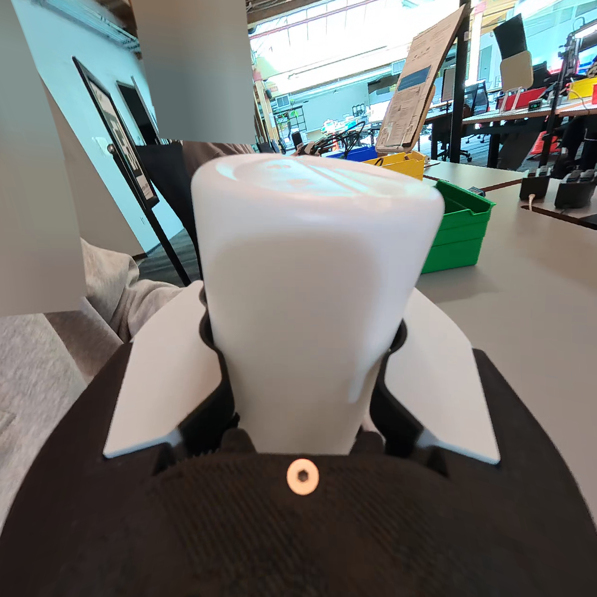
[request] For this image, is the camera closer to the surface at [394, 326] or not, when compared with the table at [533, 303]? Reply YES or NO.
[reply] YES
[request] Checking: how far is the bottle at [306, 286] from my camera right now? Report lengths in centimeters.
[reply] 6.4 centimeters
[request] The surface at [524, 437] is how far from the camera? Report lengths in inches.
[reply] 2.4 inches
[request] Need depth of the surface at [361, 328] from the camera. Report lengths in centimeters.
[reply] 7.3 centimeters
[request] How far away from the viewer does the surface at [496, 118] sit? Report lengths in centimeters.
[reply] 207.8 centimeters
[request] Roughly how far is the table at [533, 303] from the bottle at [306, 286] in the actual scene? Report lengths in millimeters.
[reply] 400 millimeters
